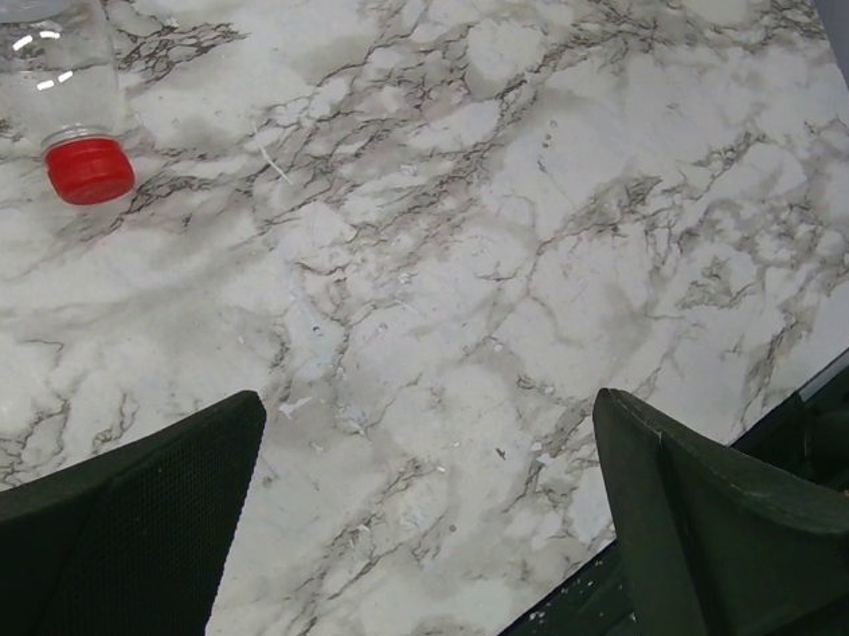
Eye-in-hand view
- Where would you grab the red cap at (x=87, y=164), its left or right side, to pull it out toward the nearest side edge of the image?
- left
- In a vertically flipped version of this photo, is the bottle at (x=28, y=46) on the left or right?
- left
